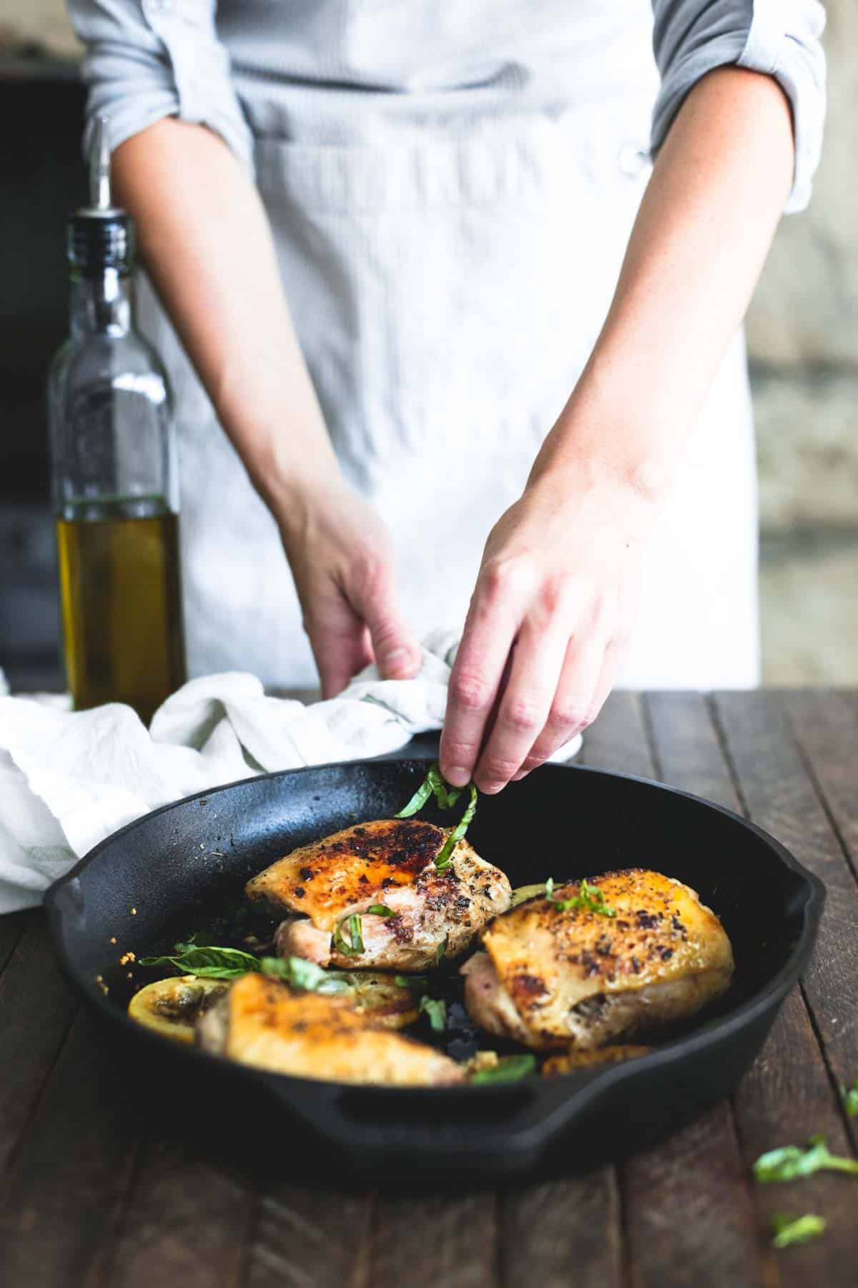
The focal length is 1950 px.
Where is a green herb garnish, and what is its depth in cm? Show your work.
Position in the image: (206, 961)
Edge pixels: (141, 957), (257, 964)
Apparent size = √((257 − 141)² + (964 − 957)²) = 116 px
True size ≈ 4.3 cm
Depth = focal length × true size / apparent size = 1950 × 4.3 / 116 = 72.3 cm
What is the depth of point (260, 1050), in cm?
63.2
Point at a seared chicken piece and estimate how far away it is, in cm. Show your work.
Position in the image: (598, 964)
Edge pixels: (465, 994), (724, 935)
Apparent size = √((724 − 465)² + (994 − 935)²) = 266 px
True size ≈ 9.5 cm
Depth = focal length × true size / apparent size = 1950 × 9.5 / 266 = 69.6 cm
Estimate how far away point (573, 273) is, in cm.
108.6
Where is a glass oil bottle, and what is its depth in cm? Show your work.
Position in the image: (115, 476)
Edge pixels: (99, 120), (141, 718)
Apparent size = √((141 − 99)² + (718 − 120)²) = 599 px
True size ≈ 29.4 cm
Depth = focal length × true size / apparent size = 1950 × 29.4 / 599 = 95.7 cm
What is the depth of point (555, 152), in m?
1.057
